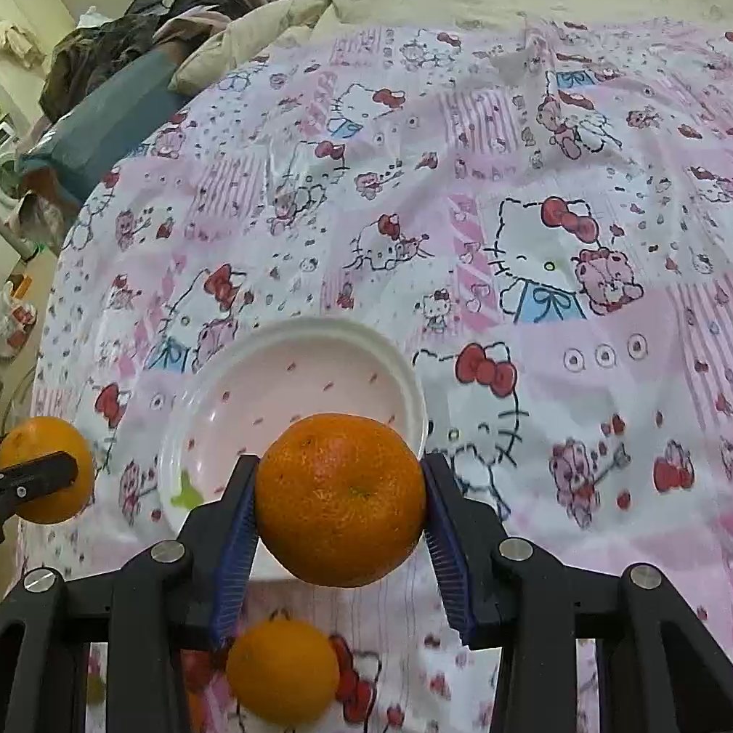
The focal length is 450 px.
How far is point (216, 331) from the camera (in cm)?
39.3
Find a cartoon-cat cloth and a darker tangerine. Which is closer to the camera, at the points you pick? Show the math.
Cartoon-cat cloth: pixel (650, 219), depth ≈ 27.5 cm
Darker tangerine: pixel (341, 495), depth ≈ 9.3 cm
Depths: 9.3 < 27.5
Answer: darker tangerine
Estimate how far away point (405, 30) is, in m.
0.598
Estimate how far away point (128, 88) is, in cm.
59.2
